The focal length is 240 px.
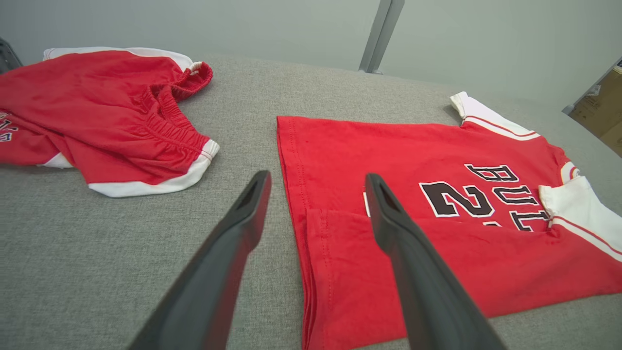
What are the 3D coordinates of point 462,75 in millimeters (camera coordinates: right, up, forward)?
(506, 302, 772)

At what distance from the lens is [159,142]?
19.3cm

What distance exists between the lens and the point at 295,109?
290 mm

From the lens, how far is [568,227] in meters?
0.225

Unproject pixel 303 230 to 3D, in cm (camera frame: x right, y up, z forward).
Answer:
(-0.5, -5.0, 18.6)

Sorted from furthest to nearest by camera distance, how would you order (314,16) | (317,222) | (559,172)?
(314,16) → (559,172) → (317,222)

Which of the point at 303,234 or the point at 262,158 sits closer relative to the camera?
the point at 303,234

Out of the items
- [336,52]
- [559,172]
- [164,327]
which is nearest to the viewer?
[164,327]

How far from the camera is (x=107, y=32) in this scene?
506 millimetres

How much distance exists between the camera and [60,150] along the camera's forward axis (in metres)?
0.179

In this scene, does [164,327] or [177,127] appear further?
[177,127]

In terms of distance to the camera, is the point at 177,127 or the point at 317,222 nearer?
the point at 317,222

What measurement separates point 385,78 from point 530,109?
0.991ft

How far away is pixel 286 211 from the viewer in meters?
0.200

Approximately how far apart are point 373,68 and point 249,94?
1.784 ft

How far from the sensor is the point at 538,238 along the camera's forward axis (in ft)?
0.718

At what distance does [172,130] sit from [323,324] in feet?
0.619

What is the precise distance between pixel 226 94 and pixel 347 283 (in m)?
0.245

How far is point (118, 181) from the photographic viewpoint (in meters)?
0.179

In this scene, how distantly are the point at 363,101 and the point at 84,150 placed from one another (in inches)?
12.10

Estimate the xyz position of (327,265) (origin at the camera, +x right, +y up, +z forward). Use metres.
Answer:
(0.012, -0.068, 0.162)

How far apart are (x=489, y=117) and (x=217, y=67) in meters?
0.396

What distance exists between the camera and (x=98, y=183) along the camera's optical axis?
0.570 ft
